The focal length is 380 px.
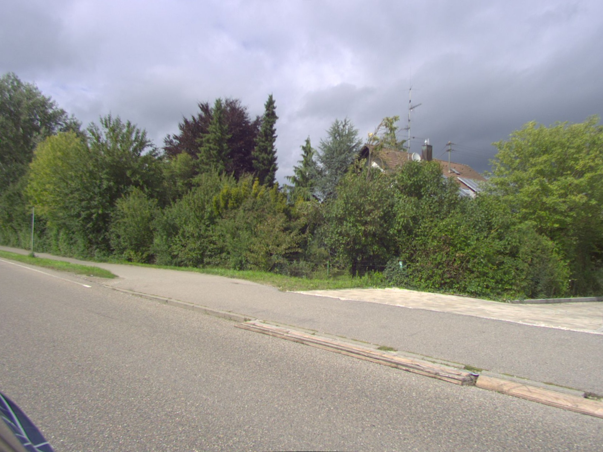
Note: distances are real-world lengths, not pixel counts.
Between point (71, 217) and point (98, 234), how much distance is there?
6.12 ft

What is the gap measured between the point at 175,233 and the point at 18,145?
144 ft

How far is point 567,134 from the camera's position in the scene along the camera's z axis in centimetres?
1468

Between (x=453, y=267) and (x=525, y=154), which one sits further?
(x=525, y=154)

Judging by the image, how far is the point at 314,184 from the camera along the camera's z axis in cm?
2954

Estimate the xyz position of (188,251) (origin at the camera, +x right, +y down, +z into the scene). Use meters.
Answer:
(-5.57, 1.23, 18.63)

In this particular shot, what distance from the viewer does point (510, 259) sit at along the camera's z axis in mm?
11827

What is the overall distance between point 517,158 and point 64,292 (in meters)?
16.3

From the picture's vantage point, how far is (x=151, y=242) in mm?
23689

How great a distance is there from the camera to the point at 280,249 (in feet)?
49.9

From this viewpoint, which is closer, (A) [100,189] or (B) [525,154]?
(B) [525,154]

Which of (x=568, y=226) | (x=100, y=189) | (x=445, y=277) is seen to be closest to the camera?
(x=445, y=277)

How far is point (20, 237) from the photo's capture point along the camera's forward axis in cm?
4396

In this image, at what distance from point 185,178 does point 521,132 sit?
24612mm

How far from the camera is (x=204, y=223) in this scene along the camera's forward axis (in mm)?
19716

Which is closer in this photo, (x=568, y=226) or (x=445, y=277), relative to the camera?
(x=445, y=277)

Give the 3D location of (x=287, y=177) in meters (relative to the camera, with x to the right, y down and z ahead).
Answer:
(-1.12, -3.77, 30.12)

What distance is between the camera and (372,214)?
1113 cm

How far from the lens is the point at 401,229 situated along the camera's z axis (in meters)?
12.5

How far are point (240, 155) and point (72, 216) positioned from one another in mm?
14032

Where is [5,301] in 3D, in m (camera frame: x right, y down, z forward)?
(-6.20, 1.55, 8.02)

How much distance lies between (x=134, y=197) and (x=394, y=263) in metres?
17.9

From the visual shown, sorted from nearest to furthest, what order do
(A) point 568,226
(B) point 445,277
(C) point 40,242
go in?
(B) point 445,277 < (A) point 568,226 < (C) point 40,242
